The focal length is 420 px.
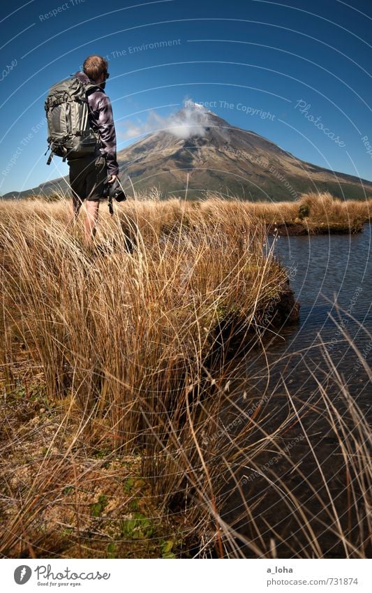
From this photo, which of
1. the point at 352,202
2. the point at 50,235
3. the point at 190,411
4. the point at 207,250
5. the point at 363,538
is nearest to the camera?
the point at 363,538

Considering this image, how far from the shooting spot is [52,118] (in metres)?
3.96

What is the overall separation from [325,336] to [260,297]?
2.84 feet

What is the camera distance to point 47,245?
147 inches

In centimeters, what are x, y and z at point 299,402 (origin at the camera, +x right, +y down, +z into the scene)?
(85, 80, 312)

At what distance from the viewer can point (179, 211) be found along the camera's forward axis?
8.19 meters

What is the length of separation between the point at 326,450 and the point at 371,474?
3.51 feet

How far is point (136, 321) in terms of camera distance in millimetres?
2266

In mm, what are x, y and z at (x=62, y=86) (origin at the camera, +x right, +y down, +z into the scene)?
(-1179, -2004, 3963)

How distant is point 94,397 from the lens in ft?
7.51

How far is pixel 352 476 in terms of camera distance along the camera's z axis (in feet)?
7.38

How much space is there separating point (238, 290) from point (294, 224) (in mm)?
11278

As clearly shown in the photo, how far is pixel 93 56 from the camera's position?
430 cm

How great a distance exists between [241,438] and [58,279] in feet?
5.21

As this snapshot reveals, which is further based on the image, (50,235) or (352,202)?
(352,202)

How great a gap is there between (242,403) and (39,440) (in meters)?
1.44

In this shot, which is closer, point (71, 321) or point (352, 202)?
point (71, 321)

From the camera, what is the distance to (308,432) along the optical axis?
2650 mm

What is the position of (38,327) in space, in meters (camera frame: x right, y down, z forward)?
(-0.92, 0.20, 2.60)

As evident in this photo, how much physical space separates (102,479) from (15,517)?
1.64ft

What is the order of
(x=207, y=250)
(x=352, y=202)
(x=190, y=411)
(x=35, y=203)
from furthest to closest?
(x=352, y=202) > (x=35, y=203) > (x=207, y=250) > (x=190, y=411)

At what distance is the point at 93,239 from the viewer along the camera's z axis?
11.2ft

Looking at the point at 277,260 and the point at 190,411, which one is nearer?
the point at 190,411
